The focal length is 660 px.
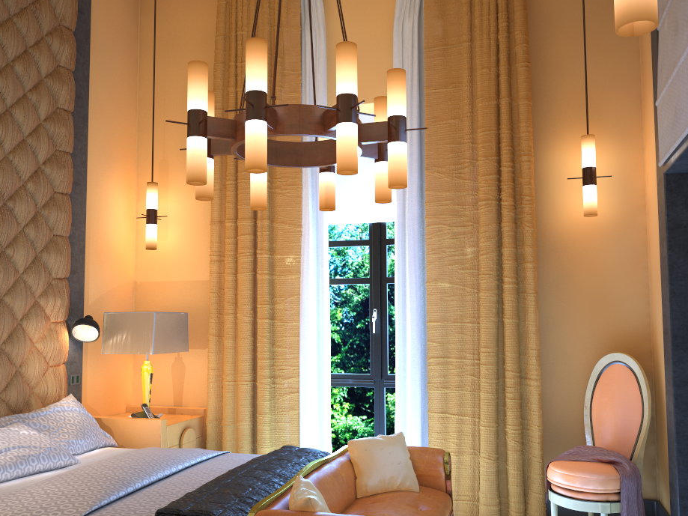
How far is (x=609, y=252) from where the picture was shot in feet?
14.7

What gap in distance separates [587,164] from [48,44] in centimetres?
366

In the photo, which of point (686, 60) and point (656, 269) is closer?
point (686, 60)

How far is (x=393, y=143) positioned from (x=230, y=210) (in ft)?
7.74

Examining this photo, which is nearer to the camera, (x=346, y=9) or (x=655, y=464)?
(x=655, y=464)

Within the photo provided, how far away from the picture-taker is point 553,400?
4494 millimetres

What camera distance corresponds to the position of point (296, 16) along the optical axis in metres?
5.11

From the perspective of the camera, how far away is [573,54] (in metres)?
4.68

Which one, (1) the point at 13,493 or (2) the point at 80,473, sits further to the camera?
(2) the point at 80,473

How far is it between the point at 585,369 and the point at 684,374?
3.04 ft

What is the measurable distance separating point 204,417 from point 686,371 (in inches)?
132

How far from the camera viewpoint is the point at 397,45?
493 cm

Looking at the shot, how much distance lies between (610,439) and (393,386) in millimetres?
1601

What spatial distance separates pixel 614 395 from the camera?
417 centimetres

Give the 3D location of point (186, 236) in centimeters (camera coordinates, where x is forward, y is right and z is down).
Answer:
(538, -128, -18)

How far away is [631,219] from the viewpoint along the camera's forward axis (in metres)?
4.47

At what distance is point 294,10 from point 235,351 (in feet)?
8.64

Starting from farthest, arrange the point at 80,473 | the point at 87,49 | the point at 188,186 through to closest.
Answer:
the point at 188,186 → the point at 87,49 → the point at 80,473

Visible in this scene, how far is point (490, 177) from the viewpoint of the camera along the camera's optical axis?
453 centimetres

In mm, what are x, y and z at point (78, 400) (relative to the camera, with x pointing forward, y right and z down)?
(4657, -1878, 1005)

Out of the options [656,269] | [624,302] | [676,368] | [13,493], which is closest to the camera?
[13,493]

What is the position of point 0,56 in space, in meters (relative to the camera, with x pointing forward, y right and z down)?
(4.03, -2.08, -1.22)

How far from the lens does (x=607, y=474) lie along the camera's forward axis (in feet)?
12.3
